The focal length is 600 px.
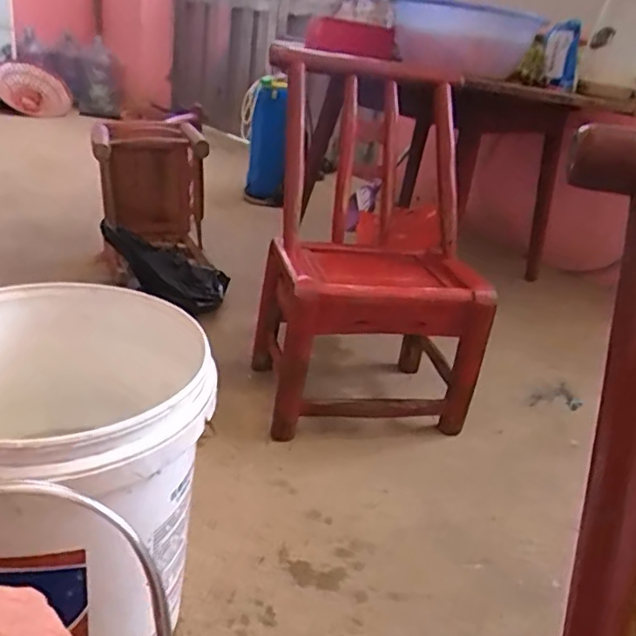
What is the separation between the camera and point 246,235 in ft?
7.27

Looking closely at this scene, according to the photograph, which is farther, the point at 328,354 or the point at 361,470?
the point at 328,354

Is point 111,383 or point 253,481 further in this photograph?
point 253,481

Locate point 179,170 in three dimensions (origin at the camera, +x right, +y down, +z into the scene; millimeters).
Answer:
(-420, -446, 1804)

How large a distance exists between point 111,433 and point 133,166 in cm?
140.1

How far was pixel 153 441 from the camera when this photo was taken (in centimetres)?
51.1

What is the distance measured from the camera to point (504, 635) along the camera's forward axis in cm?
76.7

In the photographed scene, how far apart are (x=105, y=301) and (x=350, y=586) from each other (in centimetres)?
50.3

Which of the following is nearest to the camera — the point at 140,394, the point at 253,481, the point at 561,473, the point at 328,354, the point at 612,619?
the point at 612,619

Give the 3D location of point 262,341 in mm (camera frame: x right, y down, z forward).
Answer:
(-116, 50, 1256)

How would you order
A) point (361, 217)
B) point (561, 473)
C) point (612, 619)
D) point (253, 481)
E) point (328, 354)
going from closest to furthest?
point (612, 619), point (253, 481), point (561, 473), point (328, 354), point (361, 217)

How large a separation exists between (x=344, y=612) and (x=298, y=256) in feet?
1.95

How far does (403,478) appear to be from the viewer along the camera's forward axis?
102.6 cm

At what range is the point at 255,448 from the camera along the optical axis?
1.05 meters

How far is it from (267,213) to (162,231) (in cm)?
60.4

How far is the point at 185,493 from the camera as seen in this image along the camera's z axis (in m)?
0.63

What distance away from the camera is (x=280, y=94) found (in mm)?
2195

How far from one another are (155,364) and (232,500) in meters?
0.32

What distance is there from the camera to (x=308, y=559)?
0.85 m

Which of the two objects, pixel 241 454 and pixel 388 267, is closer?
pixel 241 454

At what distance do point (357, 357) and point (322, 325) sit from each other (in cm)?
46.2

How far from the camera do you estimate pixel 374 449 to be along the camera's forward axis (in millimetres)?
1092

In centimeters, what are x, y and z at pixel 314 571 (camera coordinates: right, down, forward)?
(-0.5, 35.5, 83.6)
